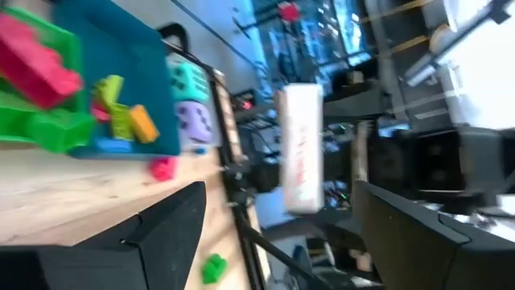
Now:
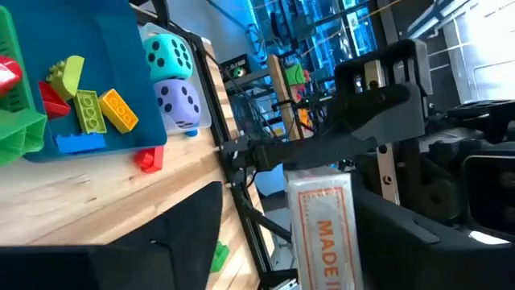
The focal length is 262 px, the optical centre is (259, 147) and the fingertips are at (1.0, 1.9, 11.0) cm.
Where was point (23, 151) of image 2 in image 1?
[75, 144]
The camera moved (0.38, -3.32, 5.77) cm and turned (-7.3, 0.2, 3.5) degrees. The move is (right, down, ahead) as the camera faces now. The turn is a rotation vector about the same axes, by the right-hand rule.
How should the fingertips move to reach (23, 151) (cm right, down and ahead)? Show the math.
Same point in image 1: (75, 144)
Lens distortion: small
Corrected for the turn = (75, 144) rotated by (7.3, -0.2, -3.5) degrees = (71, 122)
Parallax in x = 71 − 23 = 48 px
Pixels from centre = 71 − 259 = -188 px
Depth = (focal length × move right − pixels from centre × move ahead) ÷ parallax = (262 × 0.38 − (-188) × 5.77) ÷ 48 = (99.56 − (-1084.76)) ÷ 48 = 1184.32 ÷ 48 = 24.7 cm
Right of the camera ≈ -22.6 cm
Down from the camera ≈ 0.4 cm
Offset = (right, down, depth) − fingertips = (-22.6, 0.4, 24.7) − (1.0, 1.9, 11.0) = (-23.6, -1.5, 13.7) cm
Between the fingers? no
